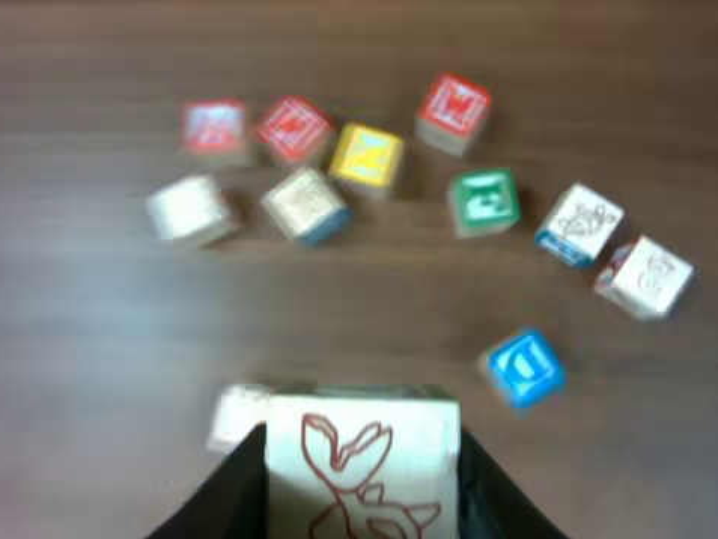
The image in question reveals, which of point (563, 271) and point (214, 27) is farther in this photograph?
point (214, 27)

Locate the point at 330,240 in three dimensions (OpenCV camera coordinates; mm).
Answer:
(-17, -17, 291)

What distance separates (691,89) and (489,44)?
121 mm

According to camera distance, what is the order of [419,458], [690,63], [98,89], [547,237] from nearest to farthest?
[419,458], [547,237], [690,63], [98,89]

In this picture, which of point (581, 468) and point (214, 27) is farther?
point (214, 27)

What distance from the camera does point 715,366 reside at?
26.2 cm

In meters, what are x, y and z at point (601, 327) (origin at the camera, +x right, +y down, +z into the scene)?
(0.135, 0.032, 0.270)

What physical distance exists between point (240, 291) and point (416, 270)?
10.5cm

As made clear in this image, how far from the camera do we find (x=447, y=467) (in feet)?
0.26

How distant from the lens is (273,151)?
0.30m

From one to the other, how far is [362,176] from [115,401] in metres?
0.20

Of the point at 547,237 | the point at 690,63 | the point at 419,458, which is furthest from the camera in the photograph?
the point at 690,63

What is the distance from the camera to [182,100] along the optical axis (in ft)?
1.03

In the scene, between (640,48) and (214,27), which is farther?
(214,27)

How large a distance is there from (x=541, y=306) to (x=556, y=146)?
0.311ft

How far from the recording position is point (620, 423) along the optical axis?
10.34 inches

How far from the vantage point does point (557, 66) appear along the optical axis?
0.29 m

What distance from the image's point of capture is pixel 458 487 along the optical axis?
7.7 cm

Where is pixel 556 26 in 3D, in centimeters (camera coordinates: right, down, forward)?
(12.1, -14.9, 29.6)

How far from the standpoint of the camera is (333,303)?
0.28m

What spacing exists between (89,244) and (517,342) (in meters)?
0.26

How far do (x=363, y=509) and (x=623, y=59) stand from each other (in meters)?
0.31

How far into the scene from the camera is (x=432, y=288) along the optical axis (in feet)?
0.92
